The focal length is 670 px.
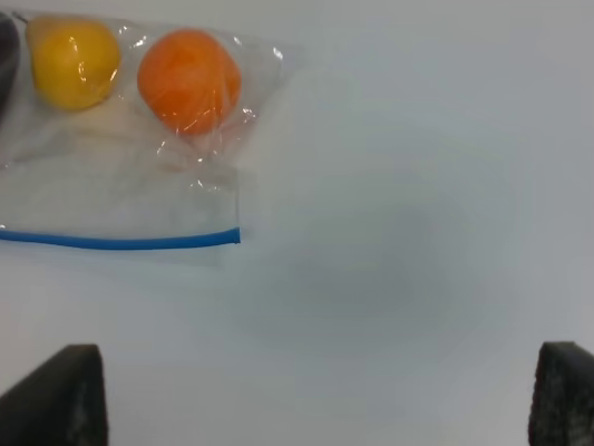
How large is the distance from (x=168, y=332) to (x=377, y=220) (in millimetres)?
157

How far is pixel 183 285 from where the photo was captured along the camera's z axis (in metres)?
0.432

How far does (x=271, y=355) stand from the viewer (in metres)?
0.393

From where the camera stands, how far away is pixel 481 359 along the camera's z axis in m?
0.381

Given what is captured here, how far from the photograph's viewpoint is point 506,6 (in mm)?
613

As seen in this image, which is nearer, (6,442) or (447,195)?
(6,442)

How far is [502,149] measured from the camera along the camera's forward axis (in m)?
0.493

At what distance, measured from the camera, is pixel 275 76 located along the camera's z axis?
1.863 feet

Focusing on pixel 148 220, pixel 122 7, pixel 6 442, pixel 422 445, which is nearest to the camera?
pixel 6 442

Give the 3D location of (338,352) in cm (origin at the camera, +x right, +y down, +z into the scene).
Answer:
(2.4, 7.5, 39.1)

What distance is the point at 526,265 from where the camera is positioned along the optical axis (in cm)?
42.2

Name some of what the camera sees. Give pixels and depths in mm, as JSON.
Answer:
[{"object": "blue zipper strip", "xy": [89, 240], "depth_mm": 461}]

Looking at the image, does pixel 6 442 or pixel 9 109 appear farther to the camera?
pixel 9 109

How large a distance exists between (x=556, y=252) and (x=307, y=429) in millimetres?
195

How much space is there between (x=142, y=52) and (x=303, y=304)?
306 millimetres

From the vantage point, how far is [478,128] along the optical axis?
0.510 m

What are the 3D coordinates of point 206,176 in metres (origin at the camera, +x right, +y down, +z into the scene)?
(-0.067, -0.035, 0.500)

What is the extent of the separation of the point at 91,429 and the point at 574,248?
380 millimetres
